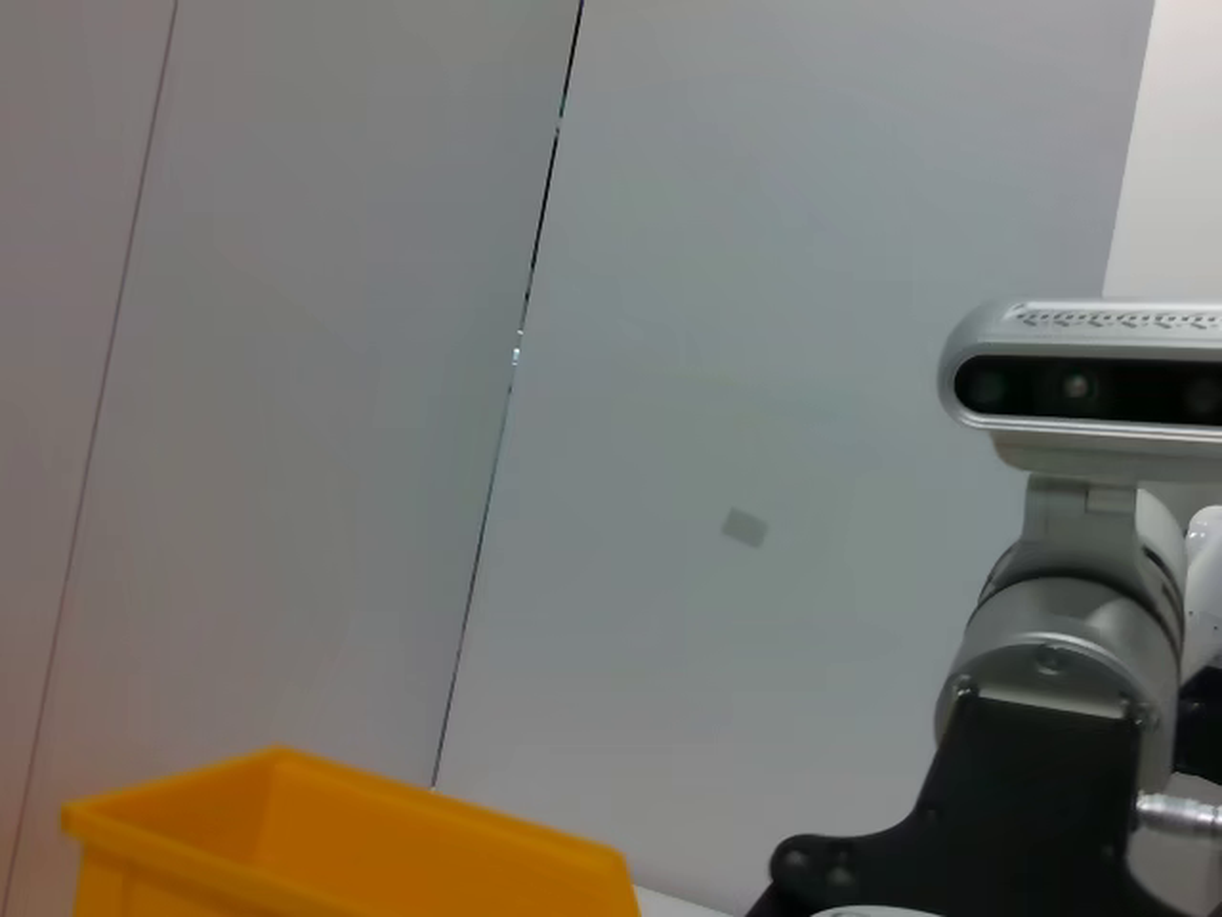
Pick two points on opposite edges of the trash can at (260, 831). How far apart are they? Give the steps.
Actual span ~ 20.0 cm
Endpoints: (63, 831), (558, 831)
Apparent span = 558 - 63 = 495 px
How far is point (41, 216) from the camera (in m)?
0.458
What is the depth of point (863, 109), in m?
0.811
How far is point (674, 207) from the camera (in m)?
0.843
